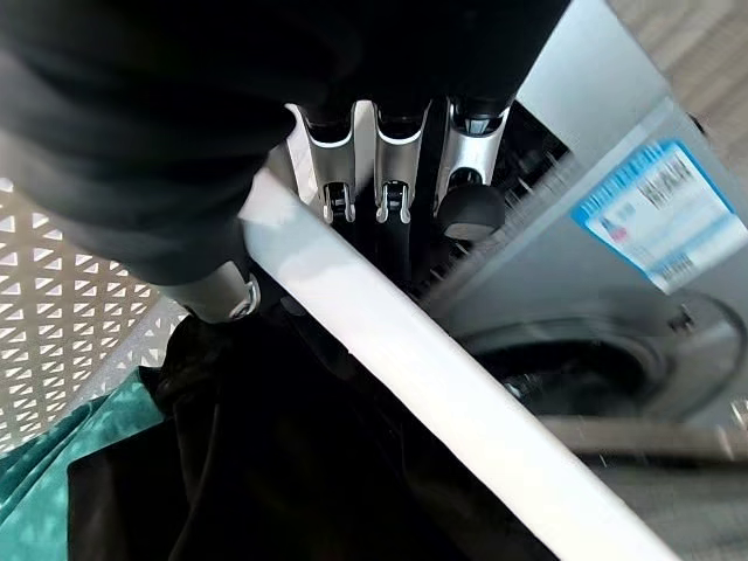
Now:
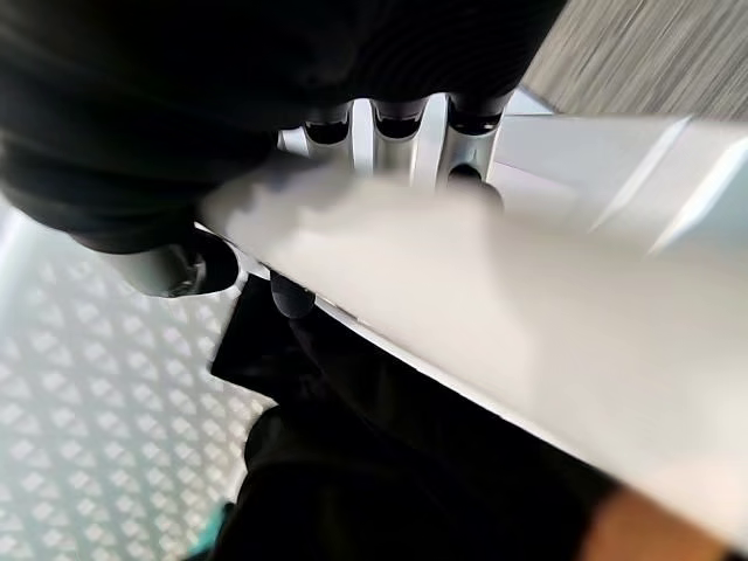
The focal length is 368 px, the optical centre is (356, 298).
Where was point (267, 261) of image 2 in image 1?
moved
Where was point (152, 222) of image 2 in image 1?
on the gripper
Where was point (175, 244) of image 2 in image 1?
on the gripper
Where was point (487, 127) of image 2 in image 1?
on the gripper
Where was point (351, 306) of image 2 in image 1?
moved
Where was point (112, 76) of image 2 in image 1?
on the gripper
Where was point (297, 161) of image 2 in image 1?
on the gripper
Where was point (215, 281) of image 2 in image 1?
on the gripper
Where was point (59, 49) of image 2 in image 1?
on the gripper
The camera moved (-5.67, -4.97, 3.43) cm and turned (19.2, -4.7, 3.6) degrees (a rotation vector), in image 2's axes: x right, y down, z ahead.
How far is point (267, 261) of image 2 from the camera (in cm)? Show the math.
In image 1: it moved, so can't triangulate
Depth by eye ≈ 8.5 cm
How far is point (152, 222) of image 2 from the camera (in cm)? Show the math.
In image 1: it moves with the camera, so can't triangulate
Depth by eye ≈ 6.8 cm
